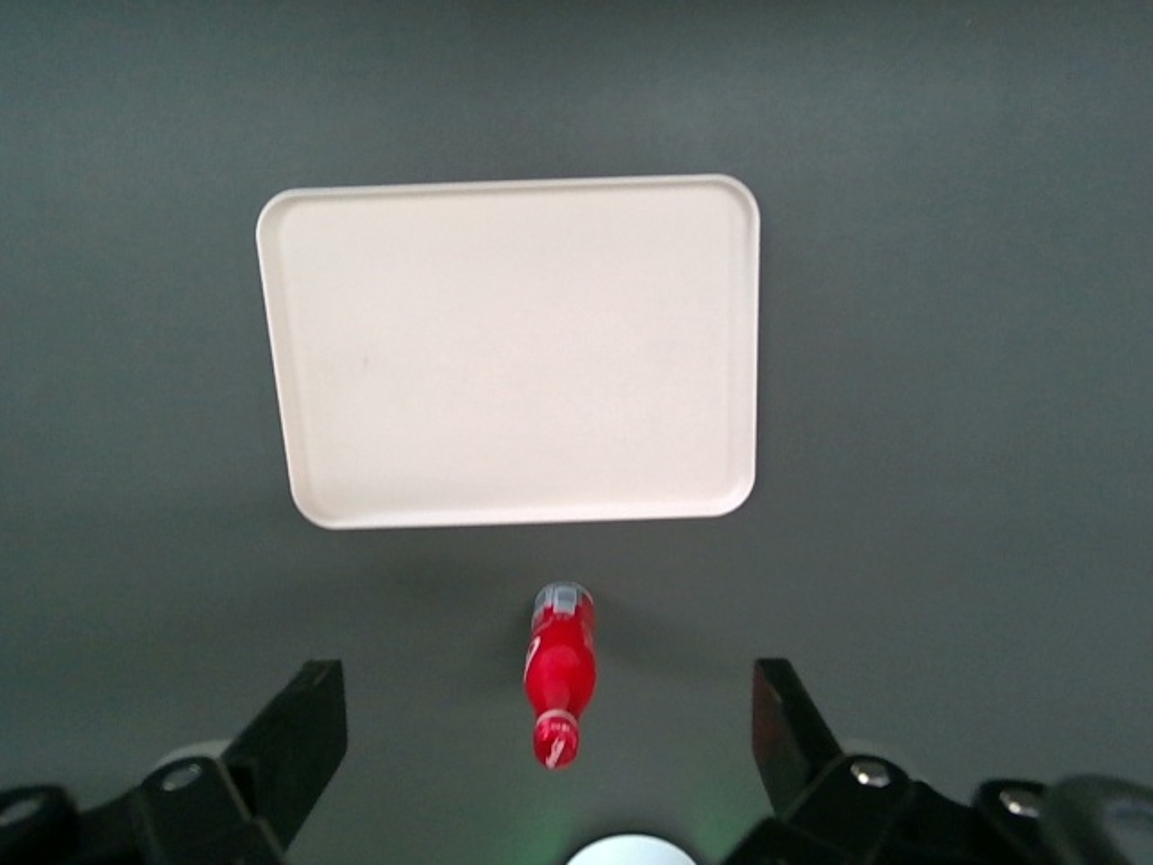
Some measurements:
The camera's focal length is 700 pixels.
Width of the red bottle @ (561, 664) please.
Roughly 50 millimetres
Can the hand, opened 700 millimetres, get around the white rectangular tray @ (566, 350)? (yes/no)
Yes
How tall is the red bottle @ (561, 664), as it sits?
Roughly 181 millimetres
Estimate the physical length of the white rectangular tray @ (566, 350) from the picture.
Roughly 382 millimetres
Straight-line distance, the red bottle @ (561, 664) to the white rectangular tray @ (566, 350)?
Roughly 237 millimetres
